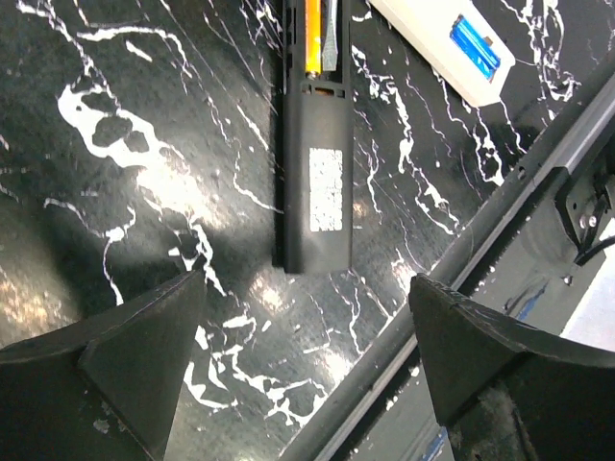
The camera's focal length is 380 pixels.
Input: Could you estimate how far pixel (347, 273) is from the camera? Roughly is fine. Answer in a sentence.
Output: I'd estimate 220 mm.
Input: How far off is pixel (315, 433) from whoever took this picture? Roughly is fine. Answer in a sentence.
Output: I'd say 240 mm.
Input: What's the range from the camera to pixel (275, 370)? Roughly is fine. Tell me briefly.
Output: 203 mm, roughly.
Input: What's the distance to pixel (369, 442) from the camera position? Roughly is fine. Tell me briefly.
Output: 240 mm, roughly.
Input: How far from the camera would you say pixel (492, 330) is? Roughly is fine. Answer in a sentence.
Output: It's roughly 88 mm from the lens.
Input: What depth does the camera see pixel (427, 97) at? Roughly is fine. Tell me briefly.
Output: Somewhere near 237 mm.
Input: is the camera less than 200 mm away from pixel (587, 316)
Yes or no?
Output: No.
